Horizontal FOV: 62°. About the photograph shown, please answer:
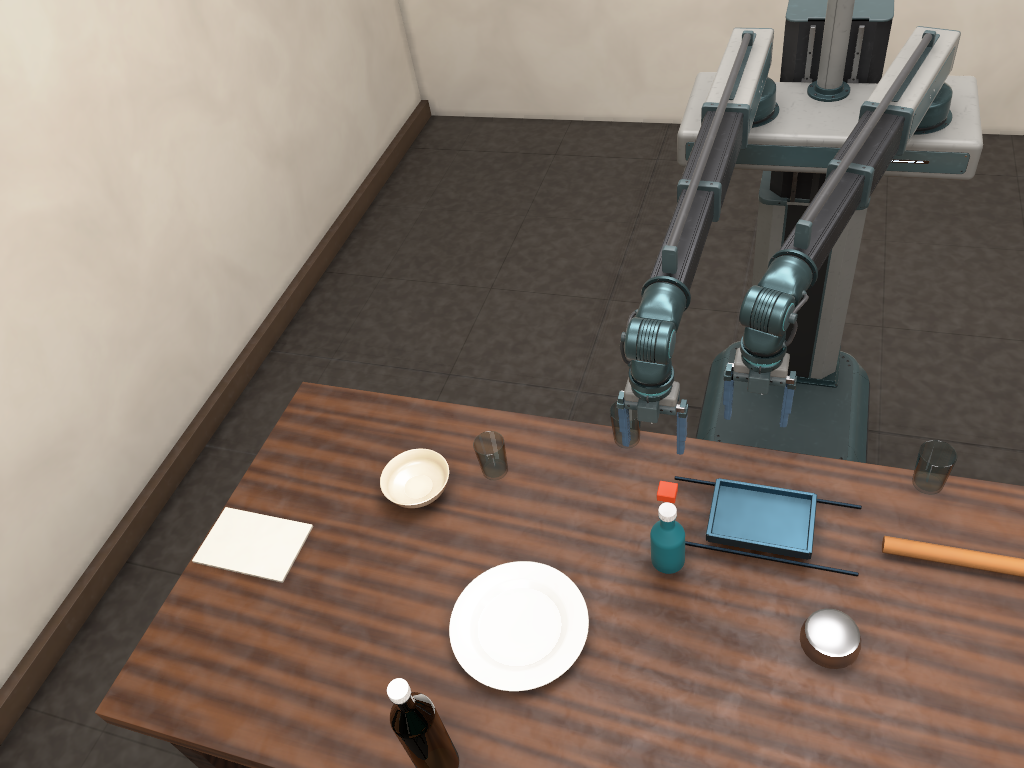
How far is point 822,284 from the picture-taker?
2289mm

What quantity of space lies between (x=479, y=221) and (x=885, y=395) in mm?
1881

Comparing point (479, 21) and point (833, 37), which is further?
point (479, 21)

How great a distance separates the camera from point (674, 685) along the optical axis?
1460 mm

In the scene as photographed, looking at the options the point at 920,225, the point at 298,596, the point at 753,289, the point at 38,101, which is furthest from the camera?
the point at 920,225

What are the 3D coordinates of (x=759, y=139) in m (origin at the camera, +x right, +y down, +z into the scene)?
(0.522, -0.516, 1.783)

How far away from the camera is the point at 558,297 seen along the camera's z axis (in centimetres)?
338.8

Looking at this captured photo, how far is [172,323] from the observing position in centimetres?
290.3

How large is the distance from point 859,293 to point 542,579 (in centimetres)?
210.9

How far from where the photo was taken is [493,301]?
3427 mm

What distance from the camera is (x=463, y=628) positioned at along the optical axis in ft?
5.16

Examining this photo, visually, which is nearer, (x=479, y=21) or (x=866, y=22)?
(x=866, y=22)

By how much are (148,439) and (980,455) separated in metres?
2.69

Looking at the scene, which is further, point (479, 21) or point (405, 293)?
point (479, 21)

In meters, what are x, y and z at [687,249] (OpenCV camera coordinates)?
(0.278, -0.213, 1.340)

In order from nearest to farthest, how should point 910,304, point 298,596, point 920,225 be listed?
point 298,596, point 910,304, point 920,225

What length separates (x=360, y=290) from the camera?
3596 mm

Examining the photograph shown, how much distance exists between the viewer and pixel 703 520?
66.07 inches

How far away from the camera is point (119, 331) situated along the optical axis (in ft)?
8.79

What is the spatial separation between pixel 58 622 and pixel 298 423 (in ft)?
3.90

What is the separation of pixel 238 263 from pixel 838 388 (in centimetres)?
217.5

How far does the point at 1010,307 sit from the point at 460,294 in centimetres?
204.7

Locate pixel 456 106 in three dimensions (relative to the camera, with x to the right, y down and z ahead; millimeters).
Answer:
(-293, -1465, 4461)
